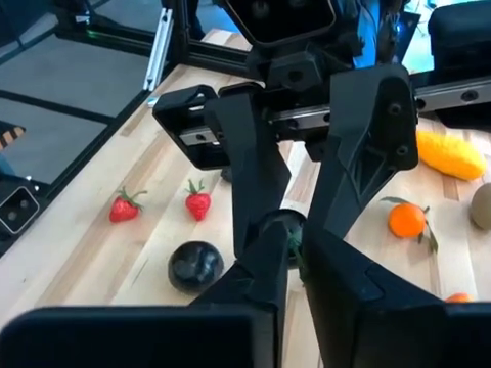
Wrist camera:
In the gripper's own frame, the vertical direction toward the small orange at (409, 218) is down.
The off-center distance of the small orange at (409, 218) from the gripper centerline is 16.6 centimeters to the right.
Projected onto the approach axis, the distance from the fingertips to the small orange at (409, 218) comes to 28.3 centimeters.
